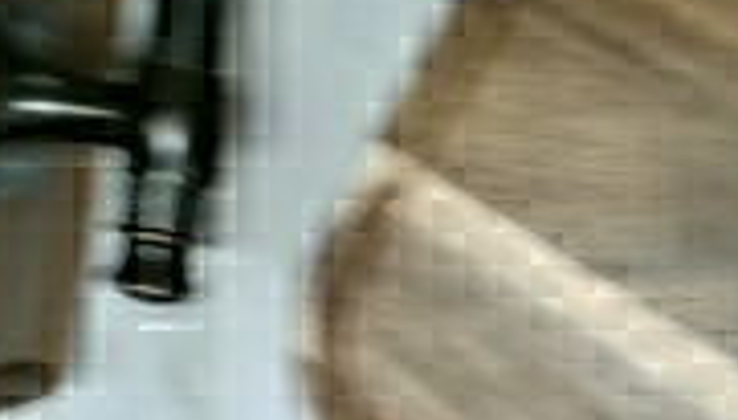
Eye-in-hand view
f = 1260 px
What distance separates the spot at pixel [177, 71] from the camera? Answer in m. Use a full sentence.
The depth of the spot at pixel [177, 71] is 0.294 meters.

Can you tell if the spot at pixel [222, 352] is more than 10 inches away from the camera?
yes

